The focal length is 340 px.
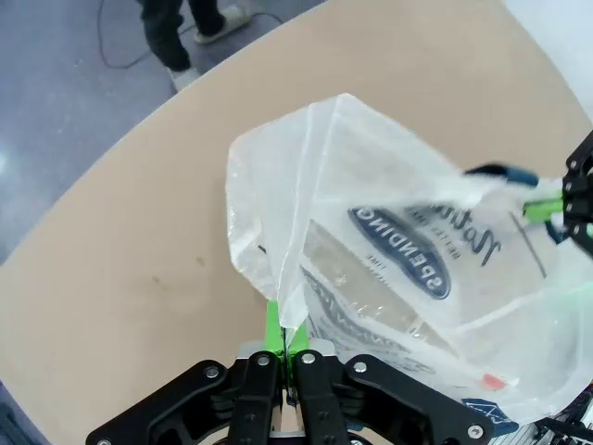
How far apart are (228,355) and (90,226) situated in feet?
0.78

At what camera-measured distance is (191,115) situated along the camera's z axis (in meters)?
0.41

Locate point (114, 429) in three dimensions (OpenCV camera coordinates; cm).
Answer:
(-4.8, 5.3, 6.7)

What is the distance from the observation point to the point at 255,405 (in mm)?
81

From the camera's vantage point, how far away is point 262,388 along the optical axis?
8.8 centimetres

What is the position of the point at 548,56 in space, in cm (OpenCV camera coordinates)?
(58.0, -39.3, 53.7)

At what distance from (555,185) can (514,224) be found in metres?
0.05

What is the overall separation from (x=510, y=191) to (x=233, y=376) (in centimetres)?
23.1

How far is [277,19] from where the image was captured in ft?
4.58

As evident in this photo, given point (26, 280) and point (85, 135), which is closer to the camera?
point (26, 280)

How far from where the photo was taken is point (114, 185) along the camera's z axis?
1.258 ft

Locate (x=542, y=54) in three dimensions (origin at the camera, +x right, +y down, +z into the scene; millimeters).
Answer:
(553, -388, 533)

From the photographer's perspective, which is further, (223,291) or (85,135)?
(85,135)

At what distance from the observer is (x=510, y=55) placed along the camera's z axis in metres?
0.51

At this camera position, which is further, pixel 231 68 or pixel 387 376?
pixel 231 68

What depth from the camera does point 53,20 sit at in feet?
4.11

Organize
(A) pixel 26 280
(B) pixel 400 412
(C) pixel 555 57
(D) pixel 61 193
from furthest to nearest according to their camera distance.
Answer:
(D) pixel 61 193 → (C) pixel 555 57 → (A) pixel 26 280 → (B) pixel 400 412

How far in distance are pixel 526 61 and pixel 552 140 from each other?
17.6 centimetres

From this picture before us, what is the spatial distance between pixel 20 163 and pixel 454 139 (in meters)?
1.68

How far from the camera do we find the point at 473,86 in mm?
478

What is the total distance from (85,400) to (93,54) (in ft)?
5.20

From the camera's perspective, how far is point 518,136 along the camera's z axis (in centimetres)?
48.3

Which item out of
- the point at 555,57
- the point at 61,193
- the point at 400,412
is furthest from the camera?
the point at 61,193
